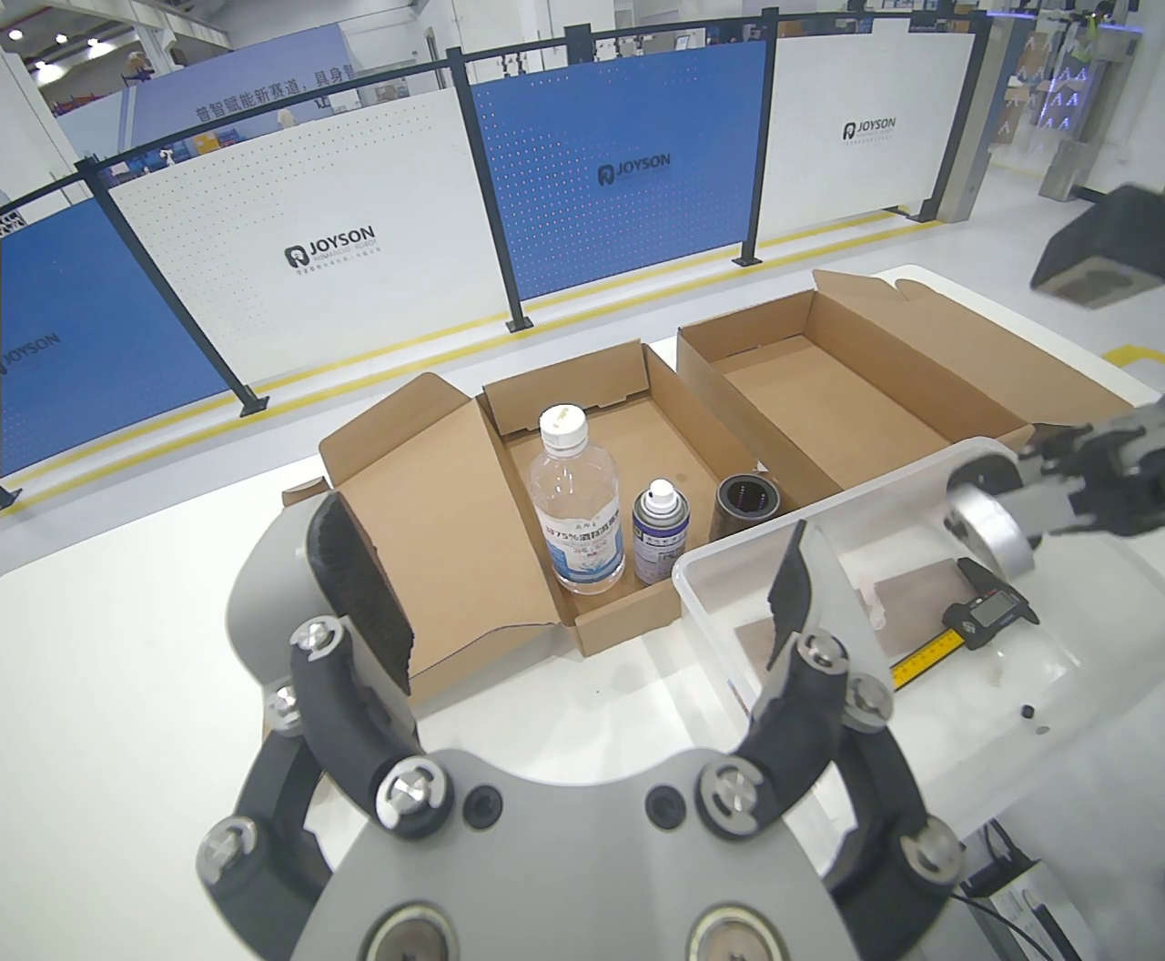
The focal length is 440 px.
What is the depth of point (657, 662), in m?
0.355
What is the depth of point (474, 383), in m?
2.055
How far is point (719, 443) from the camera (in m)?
0.445
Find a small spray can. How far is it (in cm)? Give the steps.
Pixel: (661, 515)
Edge pixels: (633, 531), (686, 531)
Apparent size = 686 - 633 = 53 px
Actual size: about 4.0 cm
Distance from the camera = focal length * actual size / apparent size = 440 * 4.0 / 53 = 33.2 cm
